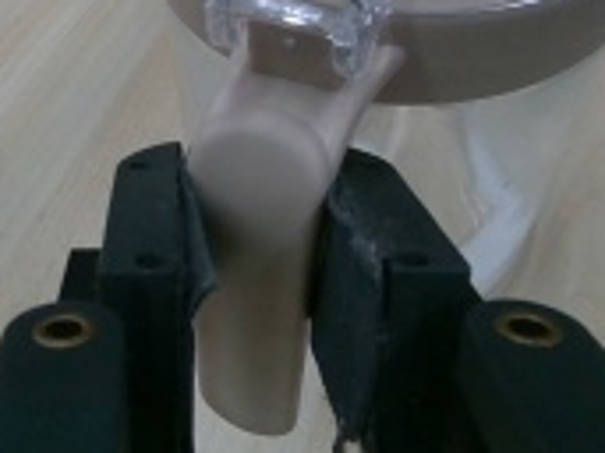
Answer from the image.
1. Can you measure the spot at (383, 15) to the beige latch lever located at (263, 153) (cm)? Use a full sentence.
The spot at (383, 15) and the beige latch lever located at (263, 153) are 1.9 cm apart.
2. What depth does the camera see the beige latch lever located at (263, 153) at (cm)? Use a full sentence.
From the viewpoint of this photo, the beige latch lever located at (263, 153) is 7.4 cm away.
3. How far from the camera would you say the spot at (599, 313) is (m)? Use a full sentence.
The distance between the lens and the spot at (599, 313) is 0.180 m.
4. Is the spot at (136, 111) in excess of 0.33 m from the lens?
nope
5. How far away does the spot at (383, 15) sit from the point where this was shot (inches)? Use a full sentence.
Seen from the camera, the spot at (383, 15) lies at a depth of 3.1 in.
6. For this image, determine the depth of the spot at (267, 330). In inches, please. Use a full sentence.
Relative to the camera, the spot at (267, 330) sits at a depth of 3.6 in.
